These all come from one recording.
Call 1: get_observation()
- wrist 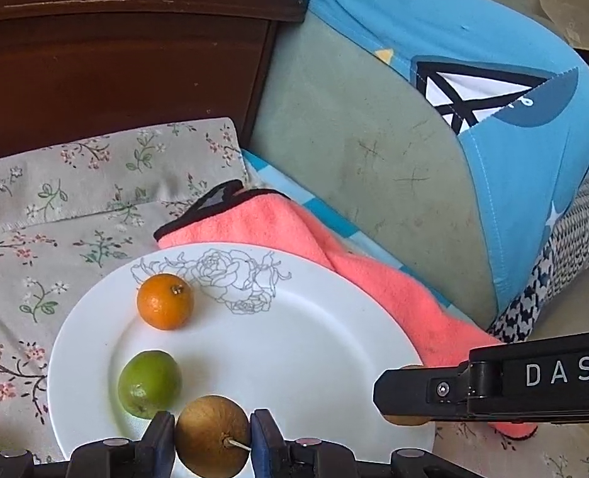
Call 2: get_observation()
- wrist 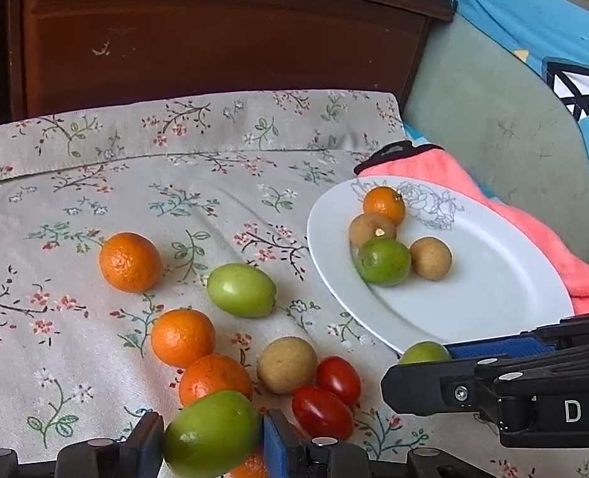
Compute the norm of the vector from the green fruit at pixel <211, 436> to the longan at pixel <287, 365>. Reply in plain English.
Straight-line distance, the green fruit at pixel <211, 436> to the longan at pixel <287, 365>: 3.1 inches.

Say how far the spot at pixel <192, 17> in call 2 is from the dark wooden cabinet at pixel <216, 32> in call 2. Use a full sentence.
The spot at pixel <192, 17> in call 2 and the dark wooden cabinet at pixel <216, 32> in call 2 sit about 1.1 inches from each other.

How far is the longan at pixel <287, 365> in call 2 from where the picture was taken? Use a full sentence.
Measured from the camera, the longan at pixel <287, 365> in call 2 is 8.0 inches away.

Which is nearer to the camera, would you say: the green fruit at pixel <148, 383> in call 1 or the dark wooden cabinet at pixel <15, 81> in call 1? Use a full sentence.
Of the two, the green fruit at pixel <148, 383> in call 1 and the dark wooden cabinet at pixel <15, 81> in call 1, the one nearest the camera is the green fruit.

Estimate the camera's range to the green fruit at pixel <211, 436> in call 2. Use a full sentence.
The distance from the camera to the green fruit at pixel <211, 436> in call 2 is 5.0 inches.

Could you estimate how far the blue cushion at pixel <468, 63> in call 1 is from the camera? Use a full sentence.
Seen from the camera, the blue cushion at pixel <468, 63> in call 1 lies at a depth of 13.1 inches.

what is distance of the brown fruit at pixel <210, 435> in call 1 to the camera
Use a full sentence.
The camera is separated from the brown fruit at pixel <210, 435> in call 1 by 5.0 inches.

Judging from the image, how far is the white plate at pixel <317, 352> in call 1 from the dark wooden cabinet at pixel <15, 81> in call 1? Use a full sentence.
The white plate at pixel <317, 352> in call 1 and the dark wooden cabinet at pixel <15, 81> in call 1 sit about 11.2 inches from each other.

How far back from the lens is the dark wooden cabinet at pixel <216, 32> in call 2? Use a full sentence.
The dark wooden cabinet at pixel <216, 32> in call 2 appears at a camera distance of 15.2 inches.

